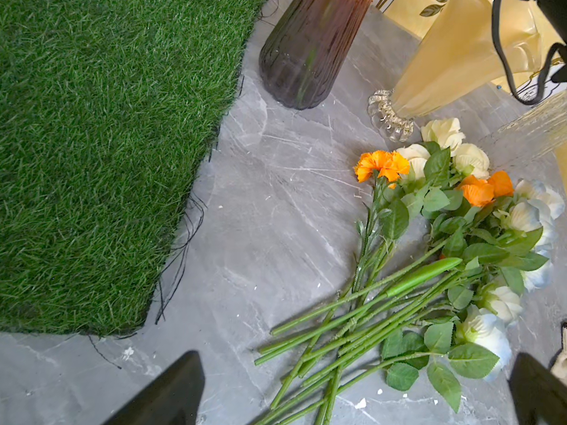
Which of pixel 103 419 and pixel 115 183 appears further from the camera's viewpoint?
pixel 115 183

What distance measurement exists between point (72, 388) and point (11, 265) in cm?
9.9

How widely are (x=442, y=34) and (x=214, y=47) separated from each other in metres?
0.281

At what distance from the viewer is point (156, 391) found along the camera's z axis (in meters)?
0.091

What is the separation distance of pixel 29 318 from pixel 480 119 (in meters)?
0.744

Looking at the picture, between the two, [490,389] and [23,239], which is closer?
[23,239]

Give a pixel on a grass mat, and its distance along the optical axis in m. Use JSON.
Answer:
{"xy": [47, 114], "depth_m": 0.327}

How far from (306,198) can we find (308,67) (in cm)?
14.9

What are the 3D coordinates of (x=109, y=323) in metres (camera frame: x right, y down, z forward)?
(-0.134, 0.082, 0.294)

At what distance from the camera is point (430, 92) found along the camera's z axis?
1.285ft

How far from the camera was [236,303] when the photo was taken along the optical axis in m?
0.341

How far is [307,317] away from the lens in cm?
35.5

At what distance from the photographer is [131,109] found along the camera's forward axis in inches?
13.82

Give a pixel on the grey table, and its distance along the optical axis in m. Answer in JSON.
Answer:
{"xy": [265, 192], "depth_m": 0.387}

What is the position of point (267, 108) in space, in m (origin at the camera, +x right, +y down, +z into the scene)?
(-0.017, -0.130, 0.424)

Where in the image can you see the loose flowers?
(410, 269)

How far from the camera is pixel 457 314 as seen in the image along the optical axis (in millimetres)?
415

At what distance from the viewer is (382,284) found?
1.307 ft

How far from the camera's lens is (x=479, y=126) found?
1.958ft

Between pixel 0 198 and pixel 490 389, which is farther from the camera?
pixel 490 389
